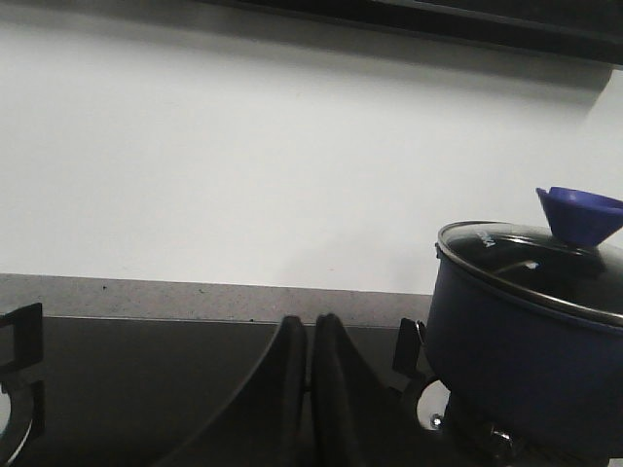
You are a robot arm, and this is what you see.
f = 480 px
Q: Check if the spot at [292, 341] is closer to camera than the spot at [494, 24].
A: Yes.
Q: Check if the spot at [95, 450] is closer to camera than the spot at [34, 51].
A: Yes.
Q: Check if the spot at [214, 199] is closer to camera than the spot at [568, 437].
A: No.
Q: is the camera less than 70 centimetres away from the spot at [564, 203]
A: Yes.
